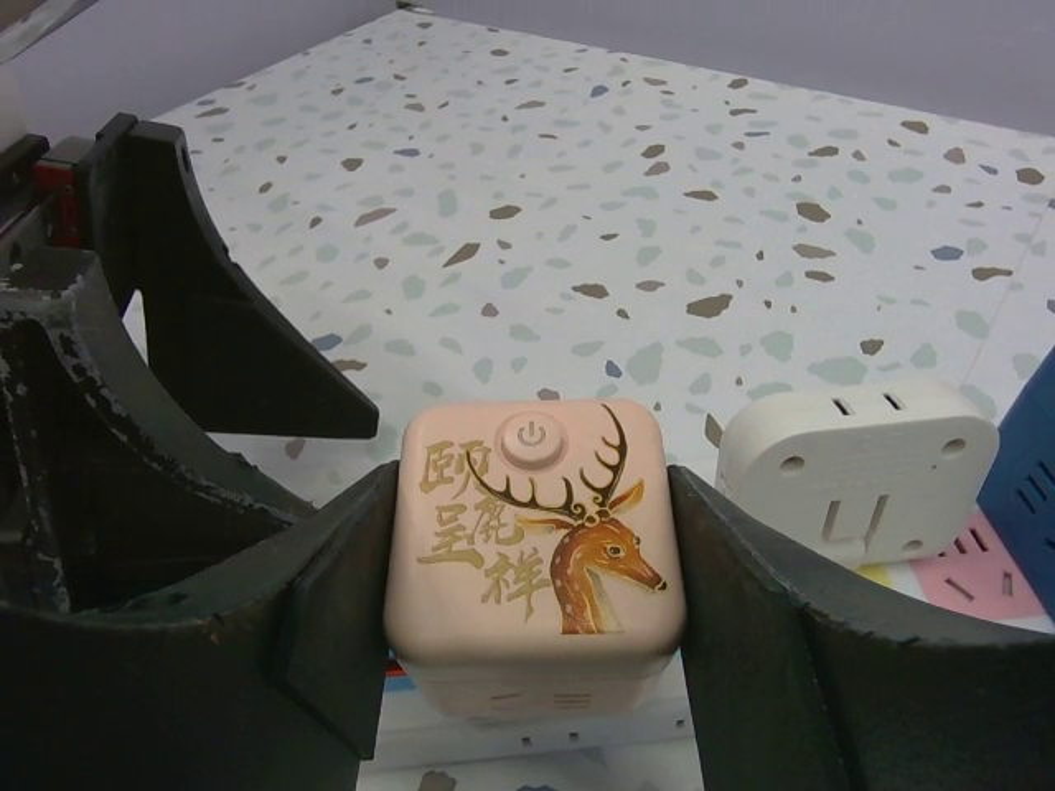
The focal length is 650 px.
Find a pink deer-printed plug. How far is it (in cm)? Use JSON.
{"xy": [536, 600], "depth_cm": 11.9}
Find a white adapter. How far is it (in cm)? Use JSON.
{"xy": [866, 473], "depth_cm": 15.6}
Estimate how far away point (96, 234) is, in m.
0.161
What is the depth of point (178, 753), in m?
0.063
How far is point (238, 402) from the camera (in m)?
0.222
